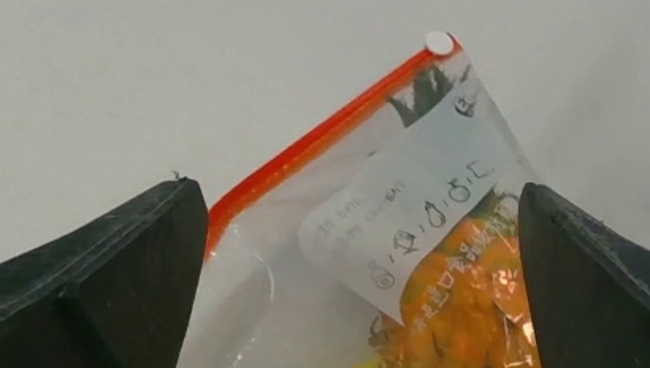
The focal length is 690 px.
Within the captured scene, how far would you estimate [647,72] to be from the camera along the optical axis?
540 mm

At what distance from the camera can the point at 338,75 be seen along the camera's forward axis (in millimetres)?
491

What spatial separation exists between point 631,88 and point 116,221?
0.501 meters

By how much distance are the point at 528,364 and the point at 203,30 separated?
0.333 metres

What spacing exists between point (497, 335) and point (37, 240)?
0.836ft

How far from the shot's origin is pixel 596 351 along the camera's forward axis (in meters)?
0.094

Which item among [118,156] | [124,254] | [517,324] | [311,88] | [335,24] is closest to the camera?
[124,254]

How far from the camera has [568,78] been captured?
1.713ft

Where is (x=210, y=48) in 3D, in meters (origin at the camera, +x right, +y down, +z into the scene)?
(-0.081, -0.097, 0.490)

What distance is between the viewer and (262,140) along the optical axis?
0.451 meters

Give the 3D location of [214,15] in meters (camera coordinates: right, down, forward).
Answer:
(-0.081, -0.126, 0.508)

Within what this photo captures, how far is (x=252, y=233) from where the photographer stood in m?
0.312

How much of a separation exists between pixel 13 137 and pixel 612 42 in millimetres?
457

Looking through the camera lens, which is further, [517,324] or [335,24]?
[335,24]

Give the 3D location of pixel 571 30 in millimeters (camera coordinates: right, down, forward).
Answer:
(208, -129, 556)

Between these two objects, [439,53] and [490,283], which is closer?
[490,283]

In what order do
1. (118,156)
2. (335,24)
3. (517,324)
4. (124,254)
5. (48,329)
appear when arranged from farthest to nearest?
(335,24) > (118,156) > (517,324) > (124,254) > (48,329)

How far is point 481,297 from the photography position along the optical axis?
28.5cm

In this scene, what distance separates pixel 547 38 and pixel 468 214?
0.308 m

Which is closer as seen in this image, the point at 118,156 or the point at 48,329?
the point at 48,329

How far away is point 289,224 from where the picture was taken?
12.24 inches

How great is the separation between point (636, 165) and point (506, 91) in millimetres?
108

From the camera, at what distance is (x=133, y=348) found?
117 mm
